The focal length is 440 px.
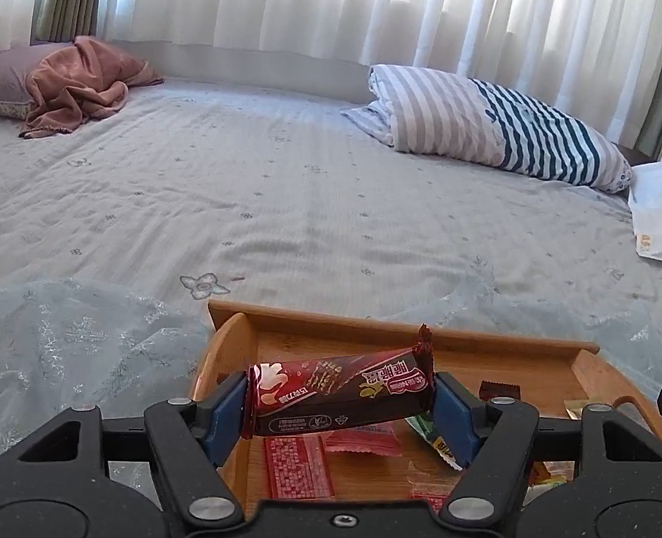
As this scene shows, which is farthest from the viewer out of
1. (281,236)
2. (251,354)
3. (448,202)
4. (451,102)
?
(451,102)

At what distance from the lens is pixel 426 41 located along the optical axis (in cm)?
137.3

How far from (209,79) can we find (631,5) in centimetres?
170.7

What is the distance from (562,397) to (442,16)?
1.421 meters

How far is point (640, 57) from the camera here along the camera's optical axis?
1.349 m

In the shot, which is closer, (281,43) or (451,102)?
(451,102)

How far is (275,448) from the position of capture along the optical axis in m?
0.247

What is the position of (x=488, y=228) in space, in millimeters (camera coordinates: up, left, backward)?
(68, -261, -703)

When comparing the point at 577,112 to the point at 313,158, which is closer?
the point at 313,158

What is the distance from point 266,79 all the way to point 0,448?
1471 mm

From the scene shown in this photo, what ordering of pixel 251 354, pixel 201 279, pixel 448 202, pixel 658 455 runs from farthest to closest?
pixel 448 202
pixel 201 279
pixel 251 354
pixel 658 455

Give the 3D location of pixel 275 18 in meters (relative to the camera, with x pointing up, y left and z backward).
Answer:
(0.852, 0.196, -1.327)

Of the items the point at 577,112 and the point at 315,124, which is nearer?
the point at 315,124

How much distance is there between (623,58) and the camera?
4.495 ft

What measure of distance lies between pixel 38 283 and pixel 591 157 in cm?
141.2

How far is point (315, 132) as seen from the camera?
102.2 centimetres

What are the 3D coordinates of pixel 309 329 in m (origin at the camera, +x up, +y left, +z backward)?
(-0.048, 0.017, -0.349)

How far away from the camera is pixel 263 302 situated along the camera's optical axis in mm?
399

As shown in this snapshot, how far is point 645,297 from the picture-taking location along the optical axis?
1.963ft

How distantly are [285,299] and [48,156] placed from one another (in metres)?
0.499

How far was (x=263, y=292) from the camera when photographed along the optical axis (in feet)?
1.347

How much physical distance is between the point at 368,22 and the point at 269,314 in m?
1.354

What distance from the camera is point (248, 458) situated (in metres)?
0.244
